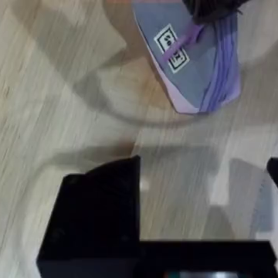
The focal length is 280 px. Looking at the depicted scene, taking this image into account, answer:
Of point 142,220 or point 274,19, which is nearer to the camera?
point 142,220

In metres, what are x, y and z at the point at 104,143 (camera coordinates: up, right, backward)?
(-0.005, -0.036, -0.294)

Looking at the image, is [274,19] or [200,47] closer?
[200,47]

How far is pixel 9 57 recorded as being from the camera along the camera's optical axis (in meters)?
0.31

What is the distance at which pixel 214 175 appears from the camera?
290mm

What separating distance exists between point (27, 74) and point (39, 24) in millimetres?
57

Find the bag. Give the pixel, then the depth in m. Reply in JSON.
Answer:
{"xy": [194, 57], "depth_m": 0.235}

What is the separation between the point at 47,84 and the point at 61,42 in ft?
0.16

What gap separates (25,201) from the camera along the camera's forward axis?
11.31 inches

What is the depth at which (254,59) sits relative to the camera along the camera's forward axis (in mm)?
306

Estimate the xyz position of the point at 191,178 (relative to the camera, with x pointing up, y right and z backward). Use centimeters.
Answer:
(-4.1, 5.4, -29.0)

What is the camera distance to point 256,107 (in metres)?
0.30

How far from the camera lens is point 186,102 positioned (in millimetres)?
269

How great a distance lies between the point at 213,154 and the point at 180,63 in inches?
4.04

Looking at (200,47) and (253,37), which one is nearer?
(200,47)

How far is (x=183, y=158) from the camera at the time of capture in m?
0.29

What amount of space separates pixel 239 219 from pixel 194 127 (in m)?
0.10

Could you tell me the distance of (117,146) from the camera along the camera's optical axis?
0.29 meters
